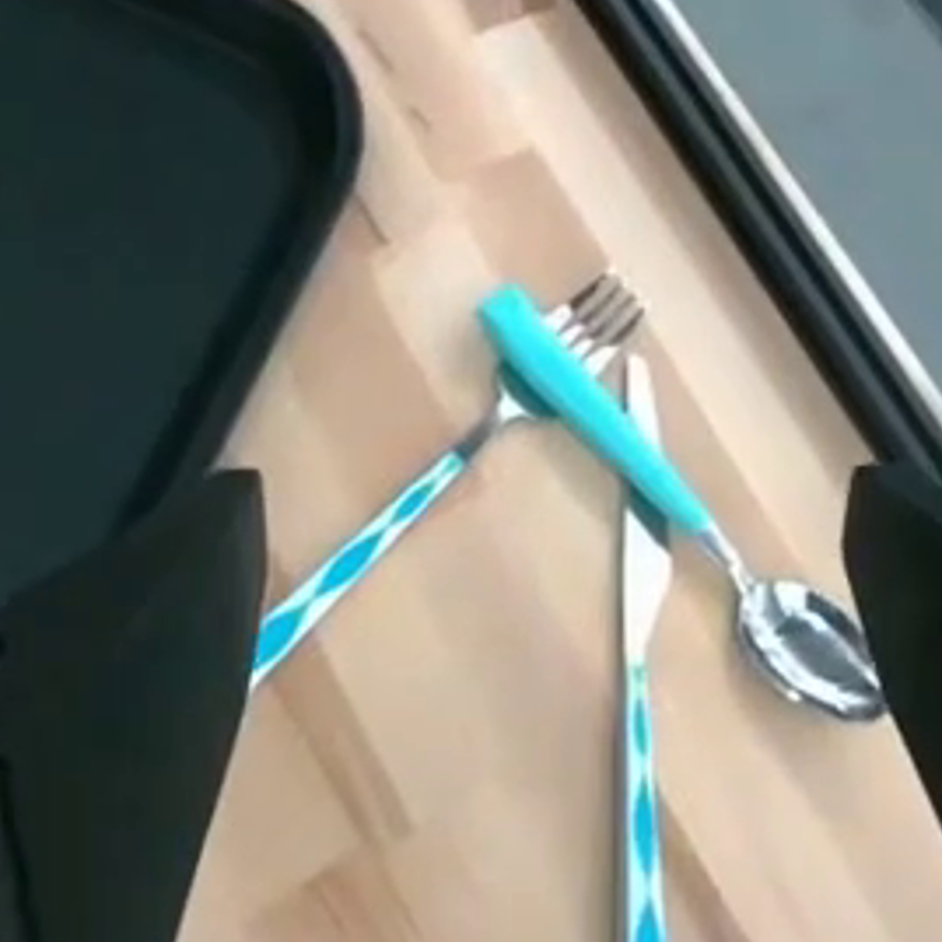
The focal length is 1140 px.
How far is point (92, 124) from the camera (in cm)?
41.7
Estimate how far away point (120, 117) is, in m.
0.42
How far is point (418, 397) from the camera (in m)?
0.41
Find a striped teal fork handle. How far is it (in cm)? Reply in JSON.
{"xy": [292, 618], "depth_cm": 36.5}
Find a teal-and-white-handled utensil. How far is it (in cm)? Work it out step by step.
Position in the image: (800, 635)
Endpoints: (481, 320), (878, 717)
Size in pixels = sqrt((878 - 481)^2 + (717 - 320)^2) = 561 px
True size: about 18.9 cm
Distance from the camera = focal length * true size / size in pixels = 1140 * 18.9 / 561 = 38.4 cm
